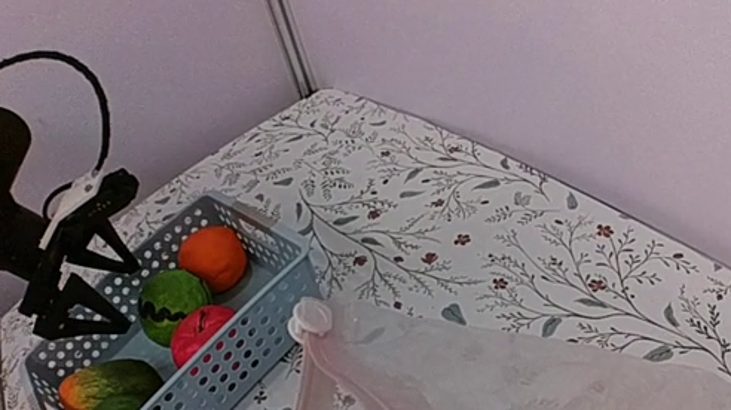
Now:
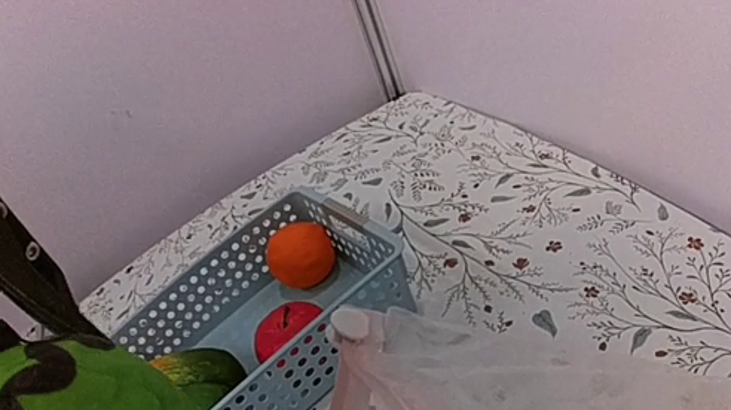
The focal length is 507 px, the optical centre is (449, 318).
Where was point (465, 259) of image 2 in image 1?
[375, 256]
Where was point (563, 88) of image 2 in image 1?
[471, 81]
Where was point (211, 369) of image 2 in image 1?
[129, 380]
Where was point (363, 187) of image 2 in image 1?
[274, 188]
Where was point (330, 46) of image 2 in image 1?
[242, 45]
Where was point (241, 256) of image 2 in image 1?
[154, 263]
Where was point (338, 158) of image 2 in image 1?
[250, 158]
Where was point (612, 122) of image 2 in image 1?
[520, 113]
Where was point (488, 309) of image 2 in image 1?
[397, 306]
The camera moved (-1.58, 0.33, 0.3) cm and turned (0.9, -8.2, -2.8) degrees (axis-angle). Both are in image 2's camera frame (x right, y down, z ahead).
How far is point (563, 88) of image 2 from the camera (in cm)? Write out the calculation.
In image 1: (471, 81)
Lens distortion: too large to triangulate
Estimated depth ≈ 55.9 cm
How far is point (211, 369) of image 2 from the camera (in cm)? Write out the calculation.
In image 1: (129, 380)
Lens distortion: too large to triangulate
Estimated depth ≈ 44.3 cm
